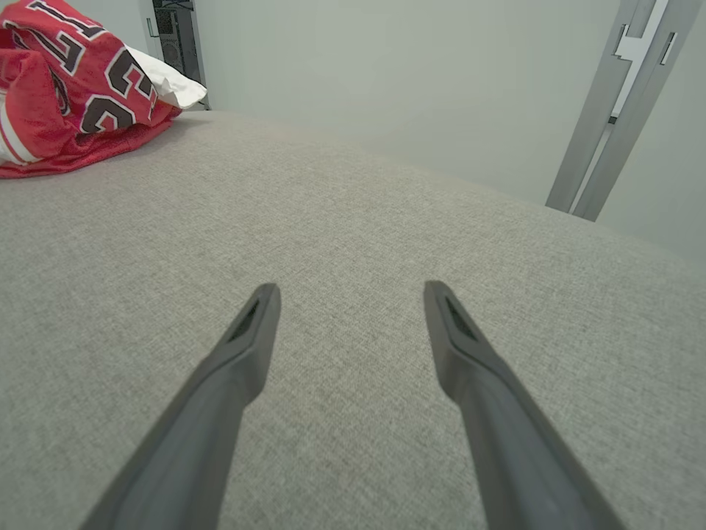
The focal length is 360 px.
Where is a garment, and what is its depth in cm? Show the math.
Position in the image: (59, 89)
Endpoints: (22, 177), (111, 32)
Apparent size = √((111 - 22)² + (177 - 32)²) = 170 px
True size ≈ 14.3 cm
Depth = focal length · true size / apparent size = 360 · 14.3 / 170 = 30.3 cm
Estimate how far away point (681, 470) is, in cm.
12.1
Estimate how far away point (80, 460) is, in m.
0.12
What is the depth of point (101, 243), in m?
0.22
